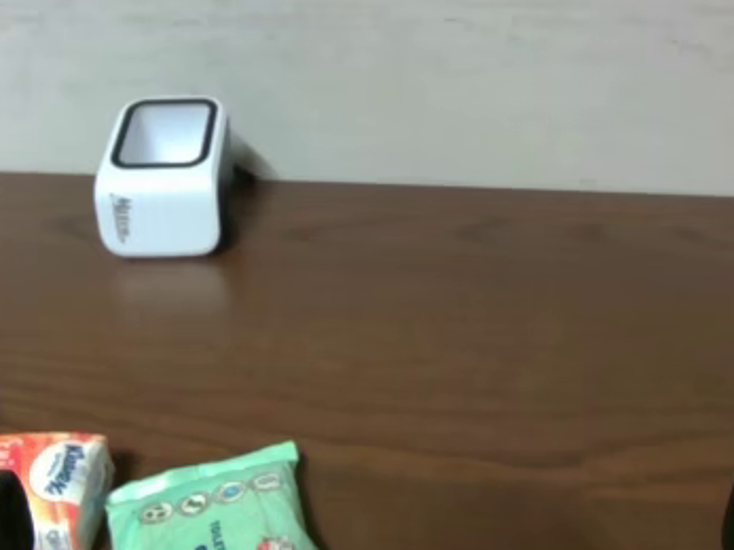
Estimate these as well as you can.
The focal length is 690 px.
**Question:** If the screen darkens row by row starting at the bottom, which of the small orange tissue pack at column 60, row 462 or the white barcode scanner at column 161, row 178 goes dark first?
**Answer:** the small orange tissue pack

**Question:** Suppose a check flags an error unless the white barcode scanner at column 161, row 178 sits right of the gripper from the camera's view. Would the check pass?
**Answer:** no

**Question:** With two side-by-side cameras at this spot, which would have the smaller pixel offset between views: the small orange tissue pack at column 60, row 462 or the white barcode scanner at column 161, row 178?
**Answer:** the white barcode scanner

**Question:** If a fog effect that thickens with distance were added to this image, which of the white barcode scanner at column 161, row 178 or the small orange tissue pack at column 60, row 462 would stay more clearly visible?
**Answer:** the small orange tissue pack

